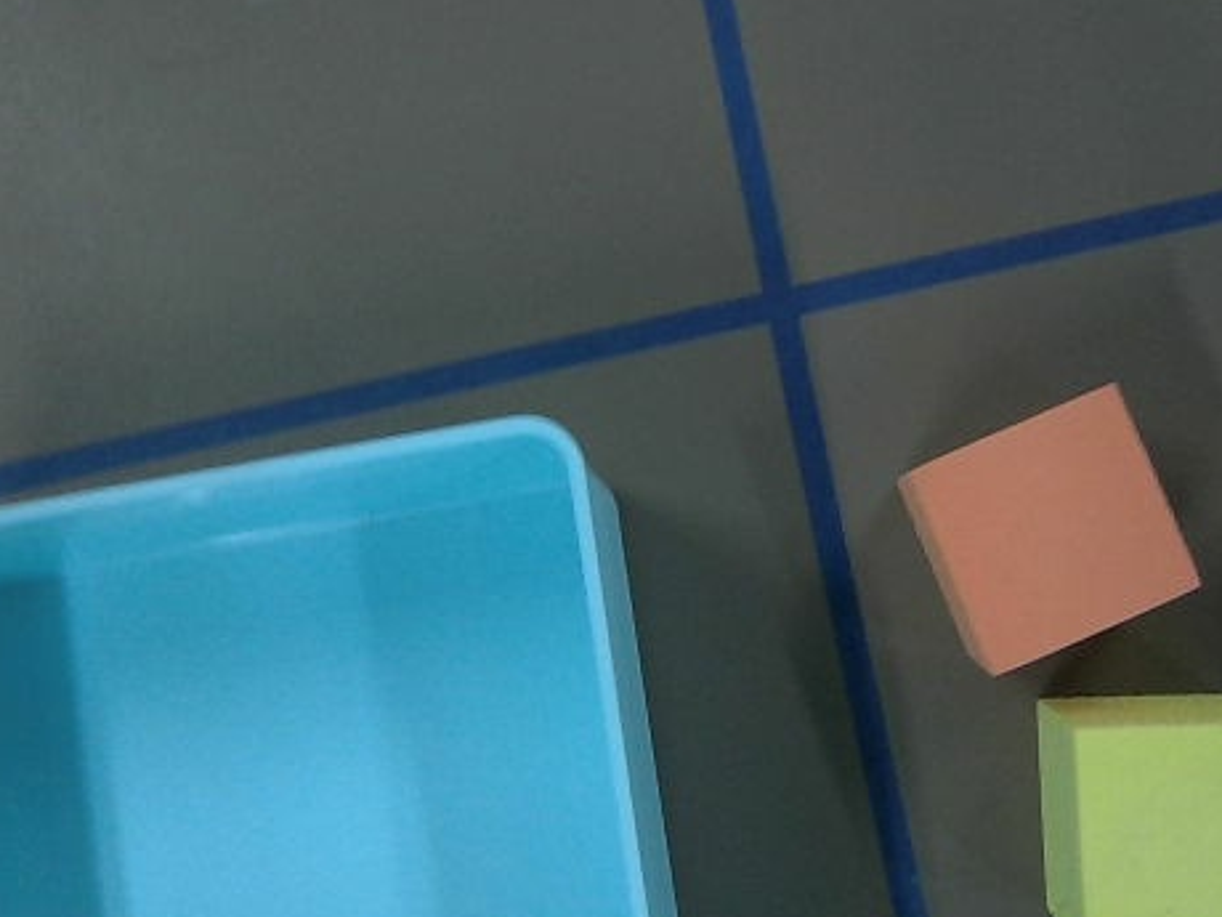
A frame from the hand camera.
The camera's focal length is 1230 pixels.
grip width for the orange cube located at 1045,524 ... 2.6 in
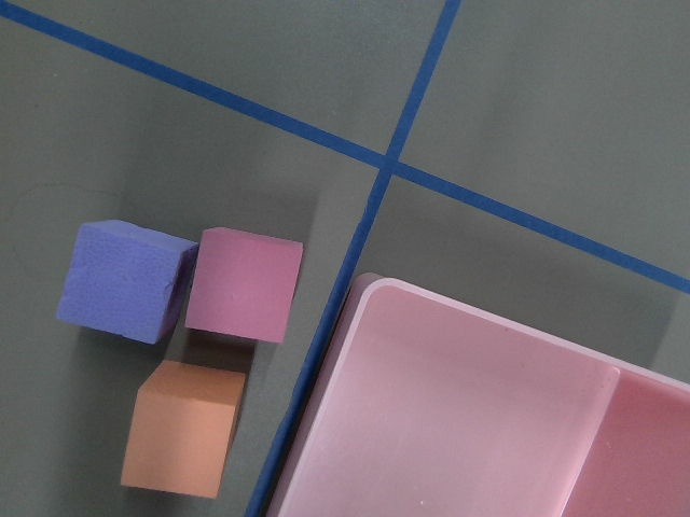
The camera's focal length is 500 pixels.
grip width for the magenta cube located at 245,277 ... 2.3 in
